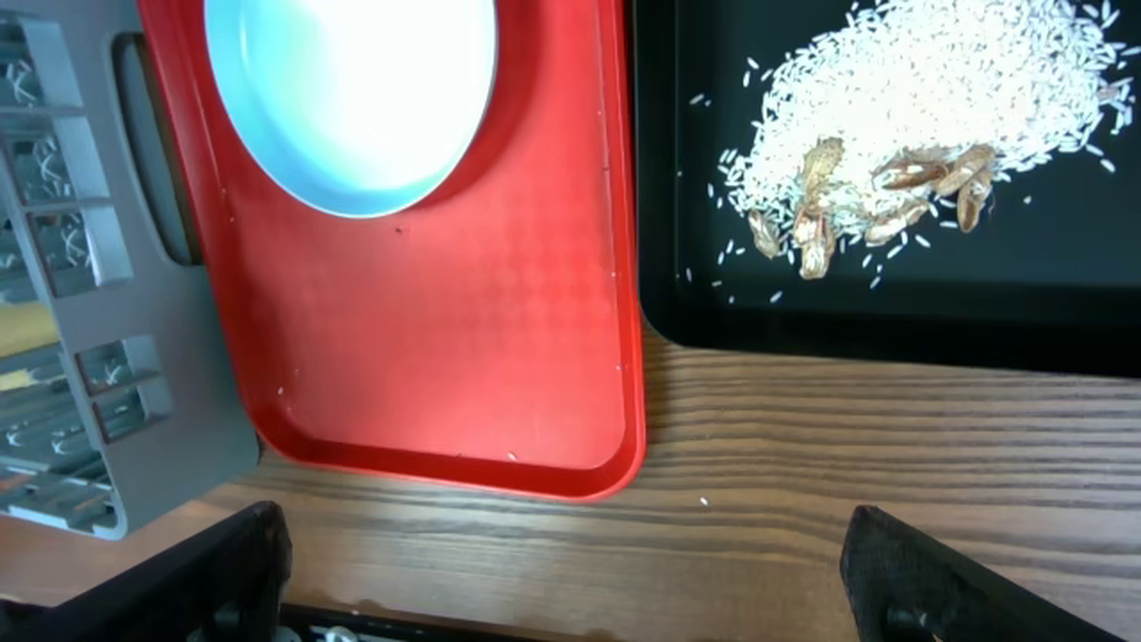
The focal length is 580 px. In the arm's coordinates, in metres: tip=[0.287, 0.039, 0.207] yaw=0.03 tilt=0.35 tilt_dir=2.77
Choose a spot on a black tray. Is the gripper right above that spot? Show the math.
Black tray: pixel (1017, 296)
Where the gripper would land: (704, 271)
Gap right in the image: about 0.133 m
Gap up in the image: about -0.001 m
Image right, in the arm's axes = (cos(yaw), sin(yaw)) = (cos(0.03), sin(0.03)) = (1.000, 0.030)
Image up, in the arm's axes = (-sin(yaw), cos(yaw)) = (-0.030, 1.000)
Move = gap right * image right + gap up * image up = 0.133 * (1.000, 0.030) + (-0.001) * (-0.030, 1.000) = (0.133, 0.003) m
Goal = tip + move = (0.287, 0.039) + (0.133, 0.003) = (0.420, 0.042) m
Length of the move = sqrt(0.133^2 + 0.003^2) = 0.133 m
Lined up (within 0.02 m)? 0.133 >= 0.02, so no
